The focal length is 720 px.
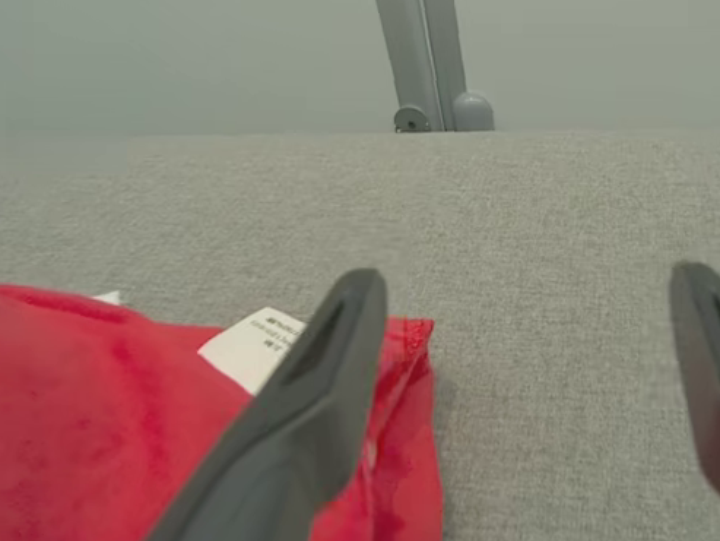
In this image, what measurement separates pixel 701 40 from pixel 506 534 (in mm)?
552

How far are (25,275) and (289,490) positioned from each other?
28.5cm

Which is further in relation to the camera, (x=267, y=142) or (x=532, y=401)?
(x=267, y=142)

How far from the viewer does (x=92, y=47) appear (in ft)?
2.593

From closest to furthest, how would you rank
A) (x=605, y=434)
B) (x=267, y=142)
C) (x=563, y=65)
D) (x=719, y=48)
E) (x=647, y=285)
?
(x=605, y=434), (x=647, y=285), (x=267, y=142), (x=719, y=48), (x=563, y=65)

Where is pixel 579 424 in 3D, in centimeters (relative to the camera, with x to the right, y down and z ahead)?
(6.3, 4.6, 20.6)

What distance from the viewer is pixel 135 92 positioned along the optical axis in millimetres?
809

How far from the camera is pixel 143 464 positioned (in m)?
0.185

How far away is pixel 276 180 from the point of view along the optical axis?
0.371 metres

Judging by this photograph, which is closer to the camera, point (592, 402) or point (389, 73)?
point (592, 402)

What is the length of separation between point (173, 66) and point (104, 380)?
636mm

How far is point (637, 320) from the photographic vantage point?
0.764ft

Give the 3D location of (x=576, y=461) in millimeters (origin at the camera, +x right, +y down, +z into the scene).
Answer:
(60, 54, 197)

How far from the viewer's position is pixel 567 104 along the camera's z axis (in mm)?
671

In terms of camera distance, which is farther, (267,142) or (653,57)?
(653,57)

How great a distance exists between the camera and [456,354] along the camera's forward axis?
0.784 feet

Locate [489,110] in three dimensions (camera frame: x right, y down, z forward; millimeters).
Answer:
(127, -158, 701)

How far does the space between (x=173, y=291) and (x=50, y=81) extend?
632mm

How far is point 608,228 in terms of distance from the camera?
0.279m

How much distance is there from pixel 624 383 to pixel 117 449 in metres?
0.139

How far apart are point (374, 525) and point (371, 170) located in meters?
0.227

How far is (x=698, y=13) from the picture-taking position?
0.575 metres

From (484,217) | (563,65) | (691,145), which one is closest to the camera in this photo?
(484,217)
